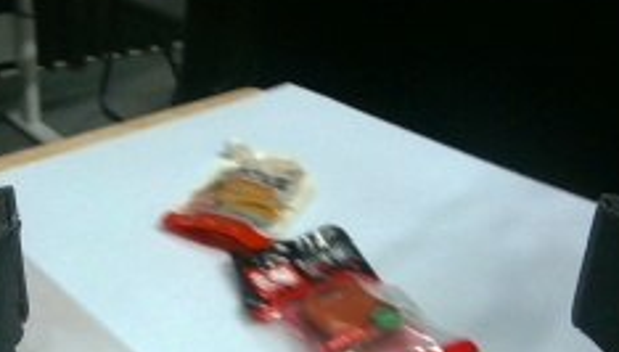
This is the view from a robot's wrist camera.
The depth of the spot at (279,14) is 1572mm.
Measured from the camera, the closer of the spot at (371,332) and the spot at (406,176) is the spot at (371,332).
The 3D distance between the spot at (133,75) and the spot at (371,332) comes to 2281mm.
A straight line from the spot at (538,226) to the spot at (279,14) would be 1159mm long.
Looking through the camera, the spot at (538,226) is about 563mm away.
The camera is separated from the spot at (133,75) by 2423mm.
